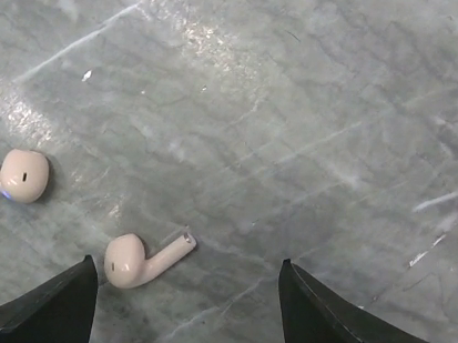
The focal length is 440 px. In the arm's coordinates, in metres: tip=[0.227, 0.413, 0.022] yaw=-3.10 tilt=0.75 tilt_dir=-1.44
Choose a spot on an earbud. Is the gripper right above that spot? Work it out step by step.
Earbud: pixel (21, 178)
Spot straight below the gripper: (187, 269)
Error right in the picture ≈ -0.053 m
Error up in the picture ≈ 0.032 m
Picture right, in the arm's axes = (cos(yaw), sin(yaw)) = (cos(-3.10), sin(-3.10)) = (-0.999, -0.042)
Picture up, in the arm's axes = (-sin(yaw), cos(yaw)) = (0.042, -0.999)
Move = error right × picture right + error up × picture up = -0.053 × (-0.999, -0.042) + 0.032 × (0.042, -0.999) = (0.054, -0.030) m
Target = tip + move = (0.227, 0.413) + (0.054, -0.030) = (0.281, 0.383) m
Length of the move = √(0.054² + (-0.030)²) = 0.062 m
Lined up (within 0.02 m)? 0.062 ≥ 0.02, so no
